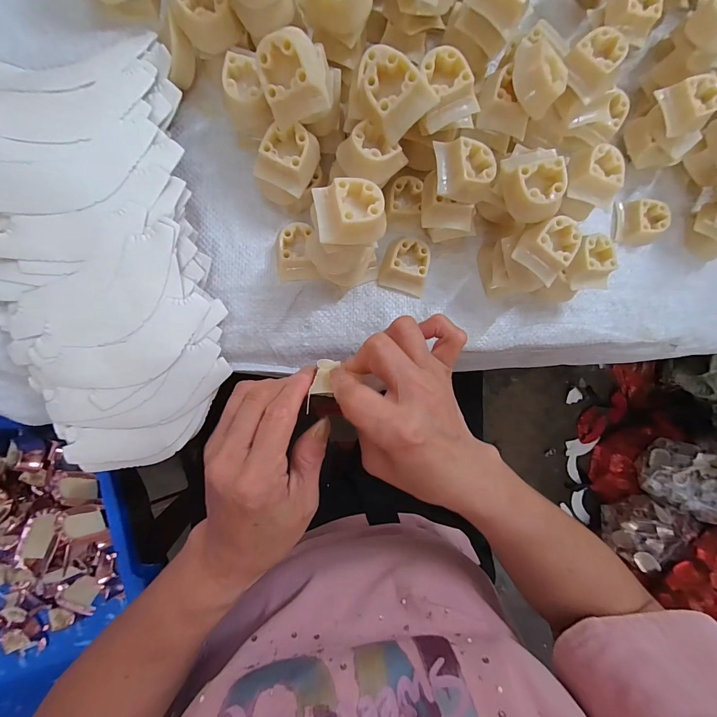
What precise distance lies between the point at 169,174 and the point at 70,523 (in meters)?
0.36

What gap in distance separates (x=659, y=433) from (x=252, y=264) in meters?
1.32

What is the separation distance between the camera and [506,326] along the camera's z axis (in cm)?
29.4

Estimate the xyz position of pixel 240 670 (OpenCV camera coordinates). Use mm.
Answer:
(-70, 186, 201)

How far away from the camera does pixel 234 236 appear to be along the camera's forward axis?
26.6 centimetres

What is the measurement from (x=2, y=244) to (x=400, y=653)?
0.36 m

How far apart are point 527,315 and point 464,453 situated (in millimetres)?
156

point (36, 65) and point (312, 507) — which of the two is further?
point (36, 65)

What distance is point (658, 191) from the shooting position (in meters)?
0.32

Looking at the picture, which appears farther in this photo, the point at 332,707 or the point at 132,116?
the point at 132,116

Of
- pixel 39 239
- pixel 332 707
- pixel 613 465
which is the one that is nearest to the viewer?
pixel 332 707

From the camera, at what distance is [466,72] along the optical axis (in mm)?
214

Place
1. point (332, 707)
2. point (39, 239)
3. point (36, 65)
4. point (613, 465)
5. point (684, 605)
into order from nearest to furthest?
1. point (332, 707)
2. point (39, 239)
3. point (36, 65)
4. point (684, 605)
5. point (613, 465)

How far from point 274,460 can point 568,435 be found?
3.826 feet

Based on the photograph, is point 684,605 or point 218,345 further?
point 684,605

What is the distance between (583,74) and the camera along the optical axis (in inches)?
9.28

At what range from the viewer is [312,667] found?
0.19 metres

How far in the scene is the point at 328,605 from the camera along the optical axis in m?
0.24

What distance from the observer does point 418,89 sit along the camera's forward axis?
0.677 feet

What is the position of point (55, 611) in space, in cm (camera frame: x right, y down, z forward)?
(-40.4, 33.7, 44.9)

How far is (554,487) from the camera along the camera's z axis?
41.67 inches

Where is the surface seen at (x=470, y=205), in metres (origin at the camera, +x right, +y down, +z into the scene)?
(0.082, -0.111, 0.245)

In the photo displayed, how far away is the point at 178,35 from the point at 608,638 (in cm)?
49.0
